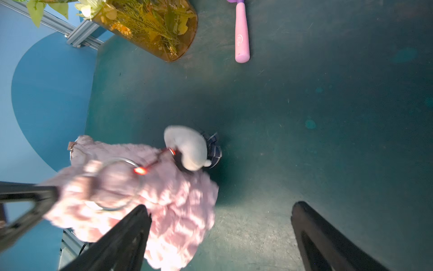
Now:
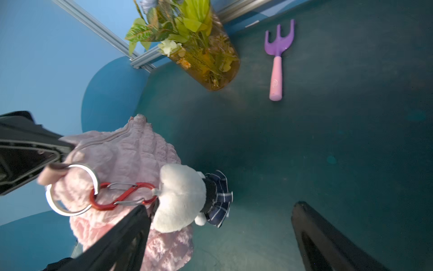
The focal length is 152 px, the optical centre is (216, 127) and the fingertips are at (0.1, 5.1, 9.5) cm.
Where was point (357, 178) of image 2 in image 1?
[339, 142]
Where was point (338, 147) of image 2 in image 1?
[317, 107]
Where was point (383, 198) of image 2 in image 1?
[368, 160]
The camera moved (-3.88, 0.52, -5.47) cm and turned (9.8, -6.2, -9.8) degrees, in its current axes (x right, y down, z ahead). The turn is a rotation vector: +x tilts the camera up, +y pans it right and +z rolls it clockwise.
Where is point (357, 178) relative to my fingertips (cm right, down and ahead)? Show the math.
Same point in image 1: (339, 142)
Lens distortion: small, but non-square pixels can throw off triangulation
Depth by eye ≈ 22.3 cm
Right of the camera ≈ 20.7 cm
Down from the camera ≈ 7.1 cm
From the fingertips = (right, down, depth) - fingertips = (20.7, 7.1, 22.3) - (0.1, 5.1, 9.5) = (20.6, 2.0, 12.8) cm
Is that point where the fingertips would close? no
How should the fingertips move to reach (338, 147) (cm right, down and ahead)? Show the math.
Same point in image 1: (317, 107)
Lens distortion: small
Corrected for the turn = (317, 107) rotated by (-9.8, 6.2, 9.8) degrees = (343, 153)
Parallax in y = 153 - 147 = 6 px, too small to triangulate
Depth by eye ≈ 24.9 cm
Right of the camera ≈ 20.0 cm
Down from the camera ≈ 3.0 cm
From the fingertips = (right, down, depth) - fingertips = (20.0, 3.0, 24.9) - (0.1, 5.1, 9.5) = (19.9, -2.1, 15.4) cm
Is that point where the fingertips would close? no
